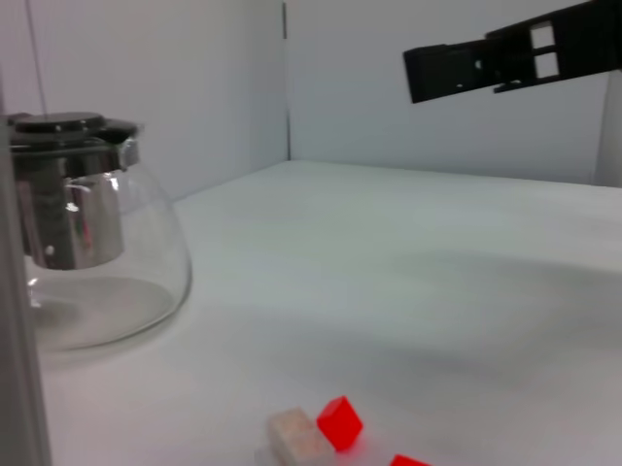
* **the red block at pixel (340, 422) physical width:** 17 mm
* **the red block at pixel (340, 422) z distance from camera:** 247 mm
